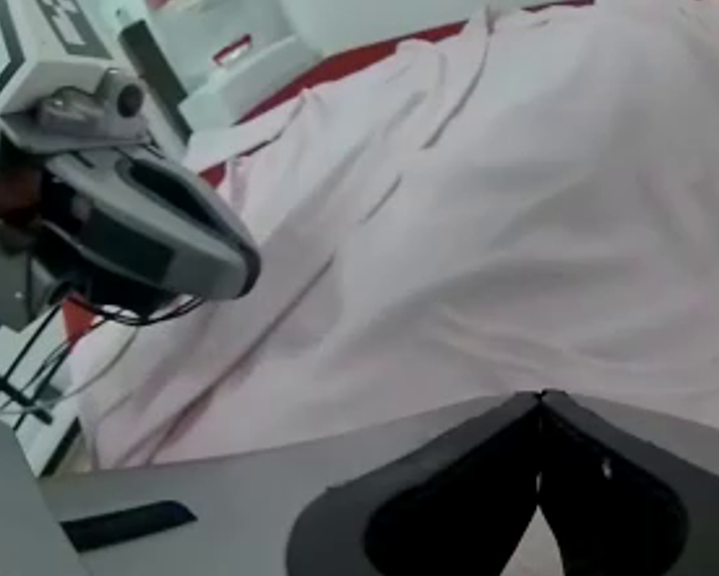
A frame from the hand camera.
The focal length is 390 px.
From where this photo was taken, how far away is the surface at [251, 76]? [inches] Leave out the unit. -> 34.9
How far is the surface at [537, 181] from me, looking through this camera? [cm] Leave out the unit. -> 20.7
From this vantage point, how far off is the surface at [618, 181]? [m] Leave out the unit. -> 0.168
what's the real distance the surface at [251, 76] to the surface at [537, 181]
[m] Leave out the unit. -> 0.876
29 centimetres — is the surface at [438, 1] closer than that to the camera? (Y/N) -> N
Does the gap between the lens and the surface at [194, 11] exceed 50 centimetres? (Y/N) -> Y
